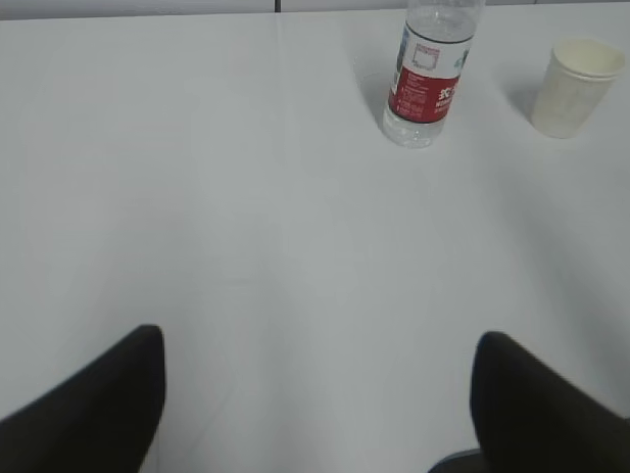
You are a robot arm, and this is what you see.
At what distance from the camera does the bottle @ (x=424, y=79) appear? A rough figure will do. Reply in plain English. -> The bottle @ (x=424, y=79) appears at a camera distance of 17 in.
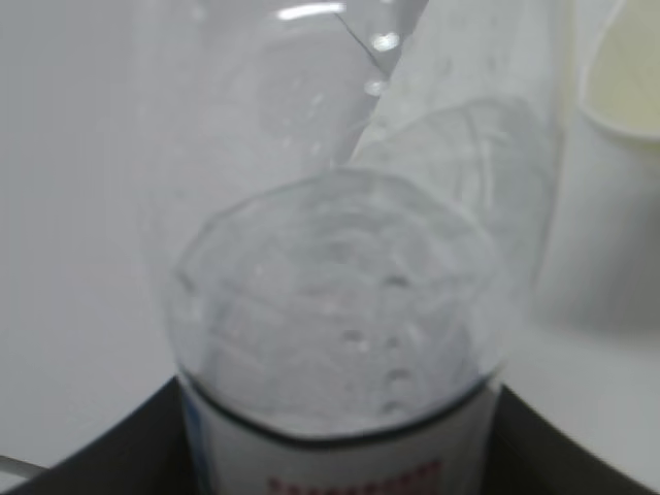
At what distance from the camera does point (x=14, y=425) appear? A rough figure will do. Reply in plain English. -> Point (x=14, y=425) appears at a camera distance of 12 in.
